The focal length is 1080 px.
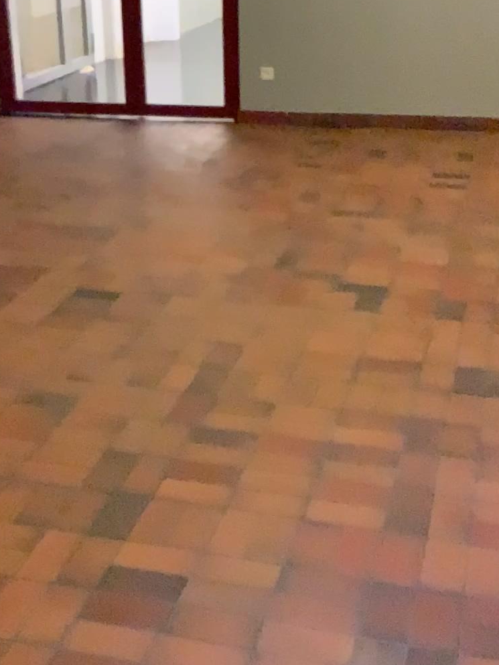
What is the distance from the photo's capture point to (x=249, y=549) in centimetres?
267

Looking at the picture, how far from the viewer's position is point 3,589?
2.50m

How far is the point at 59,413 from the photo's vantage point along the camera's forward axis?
3.33 meters

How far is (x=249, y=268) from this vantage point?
4.55 m

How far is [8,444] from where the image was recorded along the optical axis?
314cm

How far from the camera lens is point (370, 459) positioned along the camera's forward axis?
3075mm

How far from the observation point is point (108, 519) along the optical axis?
9.14ft

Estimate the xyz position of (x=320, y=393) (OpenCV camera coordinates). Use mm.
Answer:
(223, 193, 3466)

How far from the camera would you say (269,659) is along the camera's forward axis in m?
2.30

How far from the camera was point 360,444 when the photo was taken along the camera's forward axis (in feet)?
10.4
